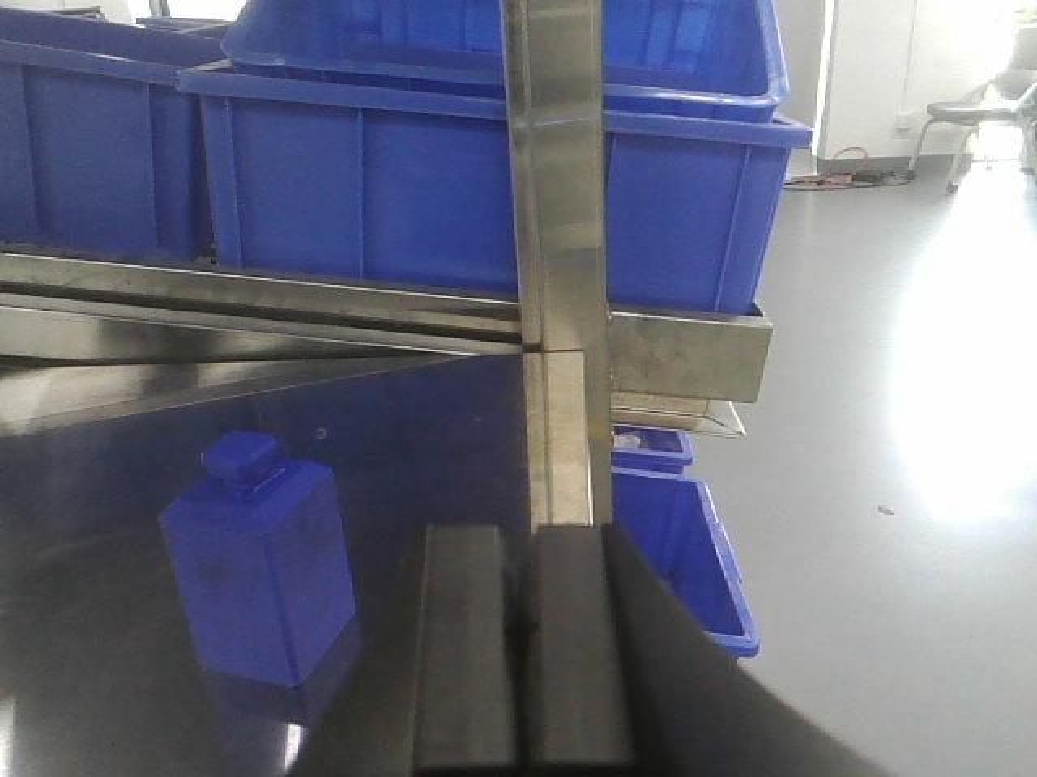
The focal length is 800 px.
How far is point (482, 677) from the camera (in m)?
0.084
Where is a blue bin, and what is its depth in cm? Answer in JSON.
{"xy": [668, 513], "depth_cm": 113.2}
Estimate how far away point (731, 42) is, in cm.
73.8
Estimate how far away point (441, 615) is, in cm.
9.3
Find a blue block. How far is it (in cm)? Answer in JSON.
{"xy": [253, 533], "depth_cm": 27.1}
